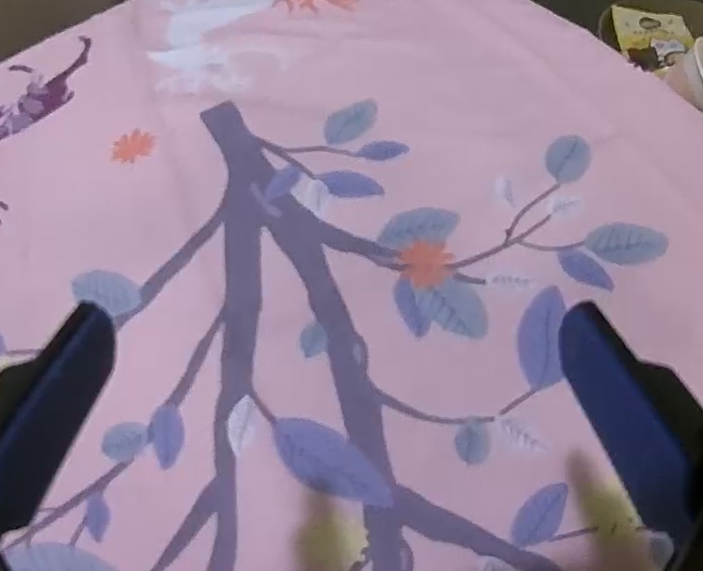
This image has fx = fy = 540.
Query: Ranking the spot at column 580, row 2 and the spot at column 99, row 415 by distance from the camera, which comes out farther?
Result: spot at column 580, row 2
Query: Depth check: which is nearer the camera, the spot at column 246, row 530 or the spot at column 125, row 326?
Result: spot at column 246, row 530
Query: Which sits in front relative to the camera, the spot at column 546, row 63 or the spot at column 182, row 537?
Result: spot at column 182, row 537
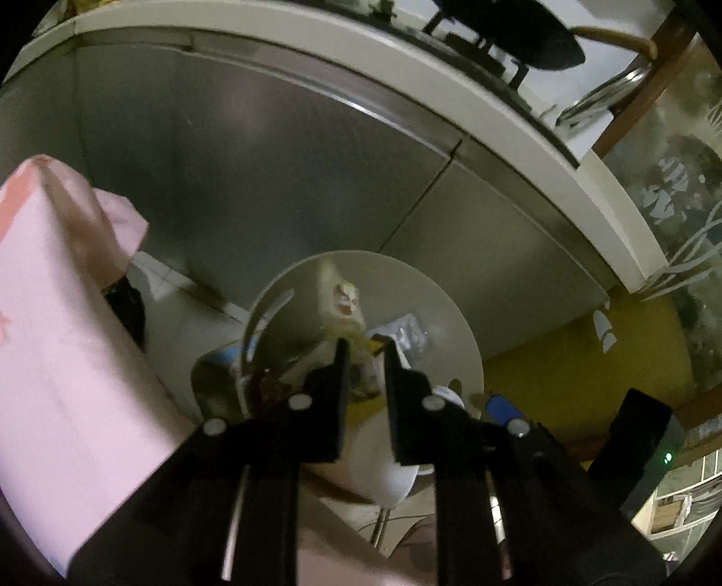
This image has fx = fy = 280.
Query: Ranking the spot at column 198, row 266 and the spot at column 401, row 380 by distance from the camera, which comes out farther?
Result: spot at column 198, row 266
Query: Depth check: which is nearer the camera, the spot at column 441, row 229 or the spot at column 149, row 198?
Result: spot at column 441, row 229
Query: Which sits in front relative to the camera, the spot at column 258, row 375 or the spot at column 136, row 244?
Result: spot at column 258, row 375
